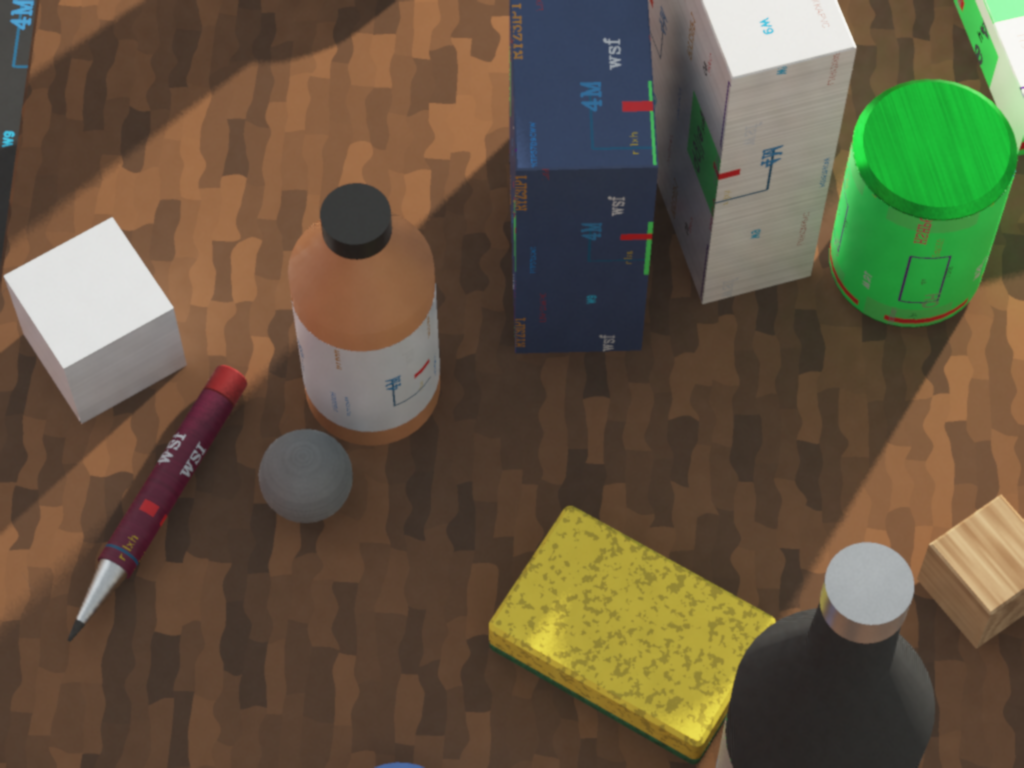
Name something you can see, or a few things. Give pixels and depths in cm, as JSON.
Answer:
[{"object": "bottle", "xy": [835, 677], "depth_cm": 95.6}, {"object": "ball", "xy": [305, 476], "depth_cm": 122.0}]

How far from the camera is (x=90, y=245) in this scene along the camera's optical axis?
1.255 meters

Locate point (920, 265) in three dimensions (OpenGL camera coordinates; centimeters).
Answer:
(18.7, 5.4, -124.2)

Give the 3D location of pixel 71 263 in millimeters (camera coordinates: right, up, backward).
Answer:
(-203, 55, -1251)

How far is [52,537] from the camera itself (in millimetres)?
1251

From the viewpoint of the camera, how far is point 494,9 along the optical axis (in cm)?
138.3

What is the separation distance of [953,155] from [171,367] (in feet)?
1.236

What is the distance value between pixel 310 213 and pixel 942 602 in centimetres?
35.9

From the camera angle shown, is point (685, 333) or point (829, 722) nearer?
point (829, 722)

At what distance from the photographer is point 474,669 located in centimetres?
122.2

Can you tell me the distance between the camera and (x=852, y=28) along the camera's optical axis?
137.8 cm

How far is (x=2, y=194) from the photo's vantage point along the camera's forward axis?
2.334m

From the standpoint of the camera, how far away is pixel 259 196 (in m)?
1.333

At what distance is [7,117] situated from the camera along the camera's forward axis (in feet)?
7.773

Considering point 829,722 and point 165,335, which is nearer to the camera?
point 829,722

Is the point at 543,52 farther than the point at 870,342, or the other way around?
the point at 870,342

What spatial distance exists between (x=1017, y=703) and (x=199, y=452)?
0.389 meters

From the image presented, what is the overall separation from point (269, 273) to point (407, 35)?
0.152 m
